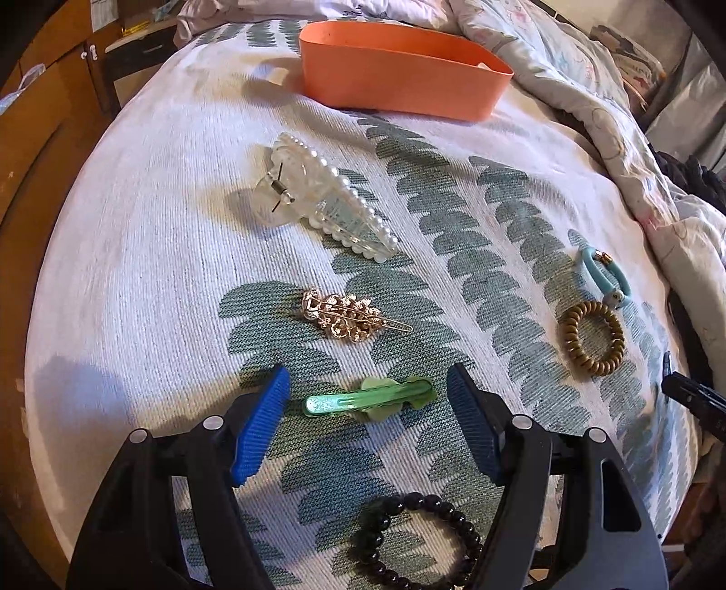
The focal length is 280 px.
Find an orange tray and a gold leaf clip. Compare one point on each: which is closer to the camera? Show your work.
Orange tray: at (399, 68), depth ≈ 16.6 cm
Gold leaf clip: at (350, 318), depth ≈ 12.9 cm
Depths: 12.9 < 16.6
Closer to the camera: gold leaf clip
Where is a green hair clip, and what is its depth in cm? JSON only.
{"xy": [370, 399], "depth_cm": 11.1}
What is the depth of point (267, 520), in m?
0.084
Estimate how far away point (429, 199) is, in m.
0.181
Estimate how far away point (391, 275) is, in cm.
15.0
